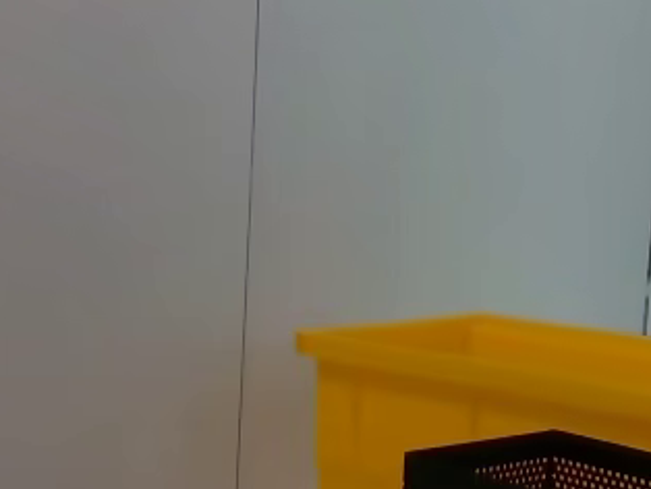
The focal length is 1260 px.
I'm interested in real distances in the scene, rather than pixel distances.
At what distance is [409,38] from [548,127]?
14.7cm

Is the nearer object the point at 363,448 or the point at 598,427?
the point at 598,427

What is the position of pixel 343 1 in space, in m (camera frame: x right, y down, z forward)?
(0.009, -0.124, 0.650)

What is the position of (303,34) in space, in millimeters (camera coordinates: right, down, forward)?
(-11, -104, 631)

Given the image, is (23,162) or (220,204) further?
(220,204)

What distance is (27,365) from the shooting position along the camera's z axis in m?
0.527

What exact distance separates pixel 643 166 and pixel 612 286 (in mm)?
89

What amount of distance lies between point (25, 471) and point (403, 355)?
167mm

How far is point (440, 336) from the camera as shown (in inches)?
23.85

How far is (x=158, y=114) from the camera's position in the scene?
0.568 metres

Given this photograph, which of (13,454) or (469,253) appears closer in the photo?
(13,454)

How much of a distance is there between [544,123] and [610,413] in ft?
1.221

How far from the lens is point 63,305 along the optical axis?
0.538 metres

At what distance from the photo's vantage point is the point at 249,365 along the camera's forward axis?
24.53 inches

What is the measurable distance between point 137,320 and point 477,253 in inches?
10.06

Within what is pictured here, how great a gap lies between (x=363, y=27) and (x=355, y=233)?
0.107 meters

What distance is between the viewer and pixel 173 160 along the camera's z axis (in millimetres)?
577

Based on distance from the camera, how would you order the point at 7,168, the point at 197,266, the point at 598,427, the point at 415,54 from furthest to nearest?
the point at 415,54 → the point at 197,266 → the point at 7,168 → the point at 598,427

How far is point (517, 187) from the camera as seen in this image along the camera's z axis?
0.777m

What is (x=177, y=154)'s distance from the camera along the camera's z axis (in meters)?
0.577

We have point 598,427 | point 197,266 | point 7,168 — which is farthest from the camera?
point 197,266

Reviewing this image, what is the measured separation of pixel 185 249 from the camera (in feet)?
1.924

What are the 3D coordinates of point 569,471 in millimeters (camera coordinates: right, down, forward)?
(79, 73, 403)
